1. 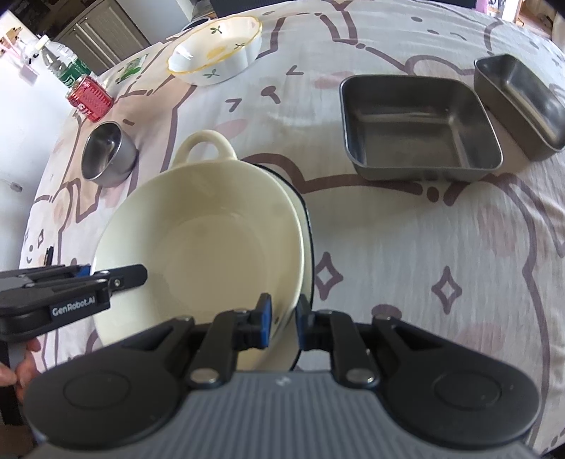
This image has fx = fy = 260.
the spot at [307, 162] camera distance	24.5 cm
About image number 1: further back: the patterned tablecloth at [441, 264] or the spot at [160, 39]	The spot at [160, 39]
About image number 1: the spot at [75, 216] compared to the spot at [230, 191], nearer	The spot at [230, 191]
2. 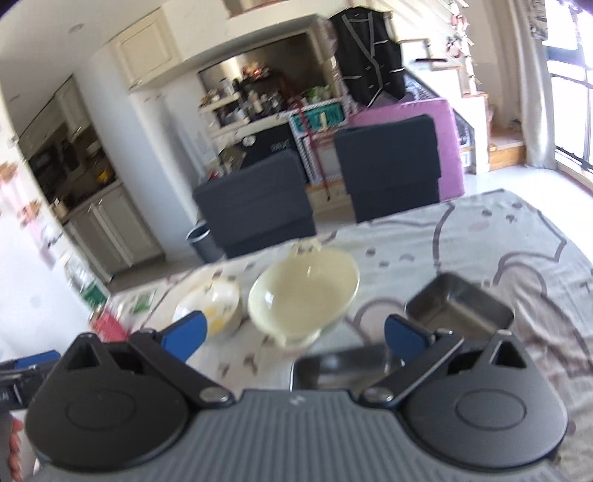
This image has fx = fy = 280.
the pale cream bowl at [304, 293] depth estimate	48.4 cm
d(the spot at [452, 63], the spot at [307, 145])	136.8 cm
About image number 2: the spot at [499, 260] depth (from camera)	39.3 cm
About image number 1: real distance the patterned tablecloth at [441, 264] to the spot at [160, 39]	251.0 cm
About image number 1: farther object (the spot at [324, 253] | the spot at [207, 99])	The spot at [207, 99]
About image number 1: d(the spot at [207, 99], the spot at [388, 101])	23.3 cm
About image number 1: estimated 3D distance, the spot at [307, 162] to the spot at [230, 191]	9.3 cm
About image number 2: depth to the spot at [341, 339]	40.1 cm
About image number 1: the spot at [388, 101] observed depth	22.2 cm
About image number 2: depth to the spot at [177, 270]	230.3 cm
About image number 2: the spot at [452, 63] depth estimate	148.7 cm
